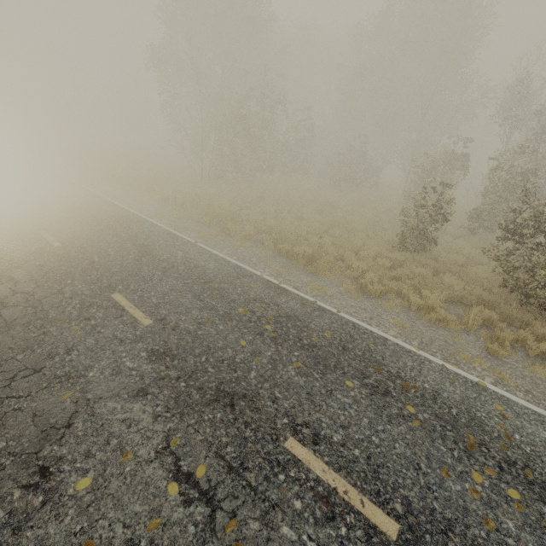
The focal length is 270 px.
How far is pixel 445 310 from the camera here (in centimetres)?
769

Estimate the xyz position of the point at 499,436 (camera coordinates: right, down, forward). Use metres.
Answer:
(3.55, 2.56, 4.27)

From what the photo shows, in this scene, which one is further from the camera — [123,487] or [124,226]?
[124,226]

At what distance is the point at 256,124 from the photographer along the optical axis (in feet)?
66.4

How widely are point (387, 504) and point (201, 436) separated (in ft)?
7.96

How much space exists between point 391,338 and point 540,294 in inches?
185

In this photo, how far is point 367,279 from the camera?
8.33m

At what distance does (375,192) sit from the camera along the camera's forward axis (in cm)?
2553

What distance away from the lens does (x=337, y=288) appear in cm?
840

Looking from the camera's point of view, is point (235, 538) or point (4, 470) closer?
point (235, 538)

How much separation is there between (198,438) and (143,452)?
667mm

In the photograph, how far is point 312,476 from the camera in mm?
3406

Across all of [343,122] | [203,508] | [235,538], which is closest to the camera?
[235,538]

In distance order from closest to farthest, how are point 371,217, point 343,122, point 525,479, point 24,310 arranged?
point 525,479 → point 24,310 → point 371,217 → point 343,122

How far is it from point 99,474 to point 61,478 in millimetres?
397

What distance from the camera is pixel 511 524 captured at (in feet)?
10.5

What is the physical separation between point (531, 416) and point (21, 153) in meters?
32.2

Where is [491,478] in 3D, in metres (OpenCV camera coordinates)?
(2.94, 2.75, 3.66)

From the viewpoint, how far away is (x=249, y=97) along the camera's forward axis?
2008 cm

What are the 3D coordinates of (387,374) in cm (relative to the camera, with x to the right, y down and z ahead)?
(216, 192, 515)

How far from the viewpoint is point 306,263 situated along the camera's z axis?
30.9ft

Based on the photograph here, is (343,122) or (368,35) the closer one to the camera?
(368,35)
